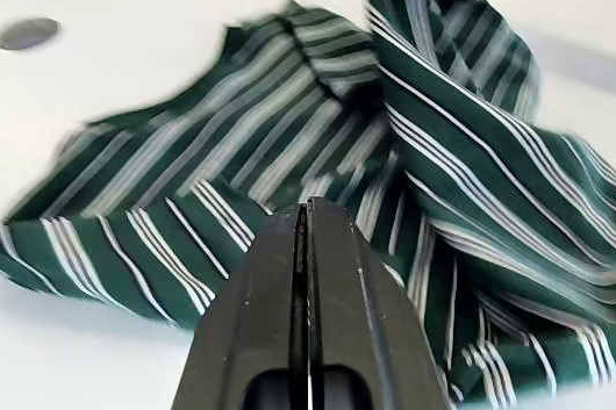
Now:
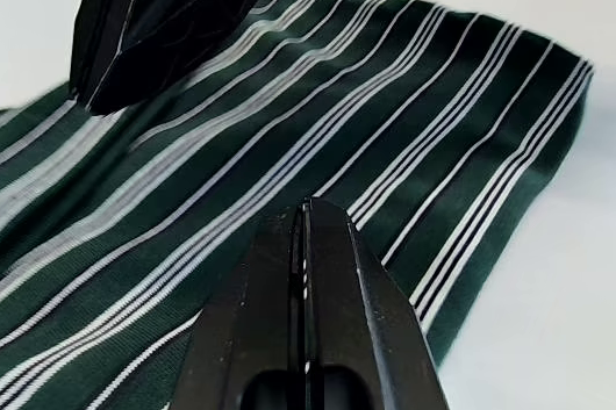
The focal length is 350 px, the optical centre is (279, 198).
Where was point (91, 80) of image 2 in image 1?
moved
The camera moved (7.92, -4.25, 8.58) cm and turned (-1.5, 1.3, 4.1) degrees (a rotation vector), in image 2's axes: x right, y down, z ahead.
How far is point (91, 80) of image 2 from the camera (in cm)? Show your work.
In image 1: it moved, so can't triangulate
Depth by eye ≈ 9.5 cm
